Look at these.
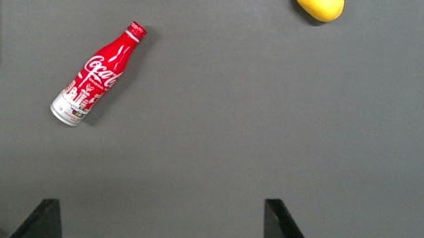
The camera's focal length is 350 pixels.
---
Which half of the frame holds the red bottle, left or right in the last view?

Left

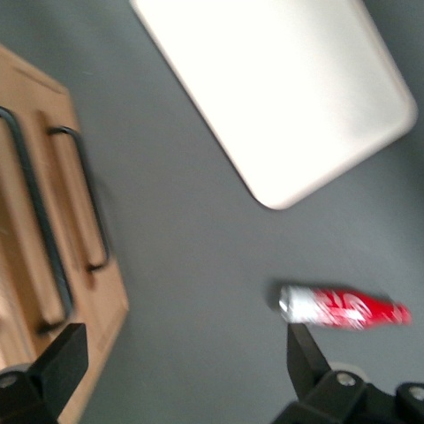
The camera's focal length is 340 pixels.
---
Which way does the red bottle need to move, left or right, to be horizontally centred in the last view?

Left

